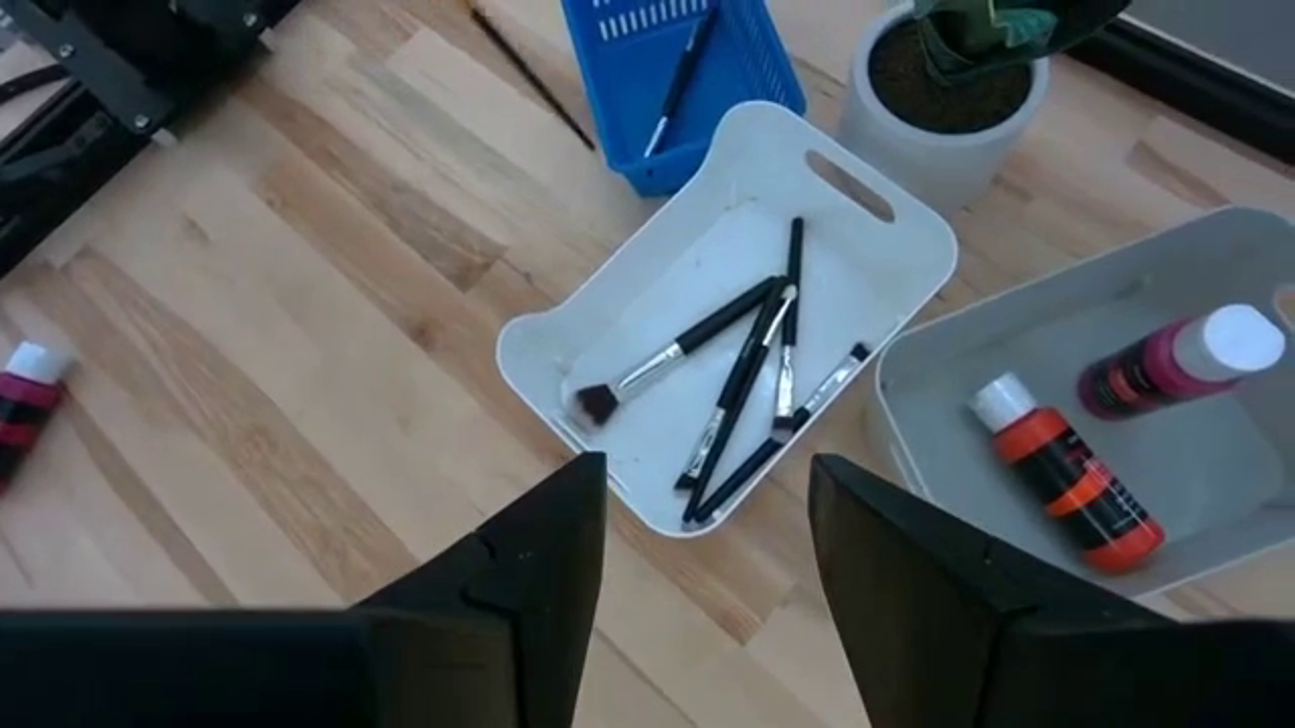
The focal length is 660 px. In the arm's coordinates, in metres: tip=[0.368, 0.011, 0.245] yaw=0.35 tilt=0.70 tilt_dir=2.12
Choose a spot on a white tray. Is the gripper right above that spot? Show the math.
White tray: pixel (709, 245)
Going straight down, the gripper lands at: (746, 553)
Gap right in the picture ≈ -0.015 m
Gap up in the picture ≈ 0.180 m
Picture right, in the arm's axes = (cos(yaw), sin(yaw)) = (cos(0.35), sin(0.35)) = (0.939, 0.343)
Picture up, in the arm's axes = (-sin(yaw), cos(yaw)) = (-0.343, 0.939)
Move = gap right · picture right + gap up · picture up = -0.015 · (0.939, 0.343) + 0.180 · (-0.343, 0.939) = (-0.076, 0.164) m
New position = tip + move = (0.368, 0.011) + (-0.076, 0.164) = (0.292, 0.175) m
Distance to move = √((-0.076)² + 0.164²) = 0.181 m
Lined up (within 0.02 m)? 0.181 ≥ 0.02, so no
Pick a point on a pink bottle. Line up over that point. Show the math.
Pink bottle: pixel (1188, 362)
Going straight down, the gripper lands at: (746, 553)
Gap right in the picture ≈ 0.184 m
Gap up in the picture ≈ 0.070 m
Picture right, in the arm's axes = (cos(yaw), sin(yaw)) = (cos(0.35), sin(0.35)) = (0.939, 0.343)
Picture up, in the arm's axes = (-sin(yaw), cos(yaw)) = (-0.343, 0.939)
Move = gap right · picture right + gap up · picture up = 0.184 · (0.939, 0.343) + 0.070 · (-0.343, 0.939) = (0.149, 0.129) m
New position = tip + move = (0.368, 0.011) + (0.149, 0.129) = (0.517, 0.140) m
Distance to move = √(0.149² + 0.129²) = 0.197 m
Lined up already (within 0.02 m)? 0.197 ≥ 0.02, so no
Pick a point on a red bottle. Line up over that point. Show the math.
Red bottle: pixel (1099, 514)
Going straight down, the gripper lands at: (746, 553)
Gap right in the picture ≈ 0.163 m
Gap up in the picture ≈ 0.015 m
Picture right, in the arm's axes = (cos(yaw), sin(yaw)) = (cos(0.35), sin(0.35)) = (0.939, 0.343)
Picture up, in the arm's axes = (-sin(yaw), cos(yaw)) = (-0.343, 0.939)
Move = gap right · picture right + gap up · picture up = 0.163 · (0.939, 0.343) + 0.015 · (-0.343, 0.939) = (0.148, 0.070) m
New position = tip + move = (0.368, 0.011) + (0.148, 0.070) = (0.516, 0.081) m
Distance to move = √(0.148² + 0.070²) = 0.164 m
Lined up already (within 0.02 m)? 0.164 ≥ 0.02, so no
